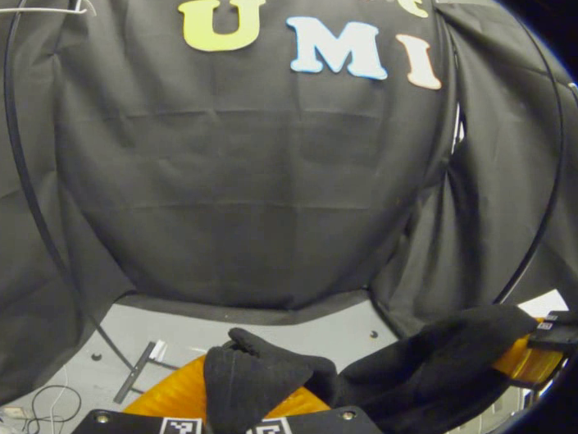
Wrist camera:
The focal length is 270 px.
- Give me the difference in range between the point at column 62, row 326 and the point at column 121, row 55, the first being farther.
- 16.3 centimeters
- Give me the difference in range between the point at column 197, row 317 and the point at column 56, row 145, the first being farther.
- 39.4 centimeters
- Give me the difference in range between the point at column 307, row 296 and the point at column 325, row 92, the first being farther.
- 37.6 centimeters
- Kindly provide the distance between the booth wall at column 233, row 194 and the point at column 325, row 92.
- 48.3 centimeters
- distance from camera to the booth wall at column 233, row 194?
- 84.9 centimeters
- is the camera less than 150 centimeters away from the point at column 105, row 99
Reply YES or NO.
- YES
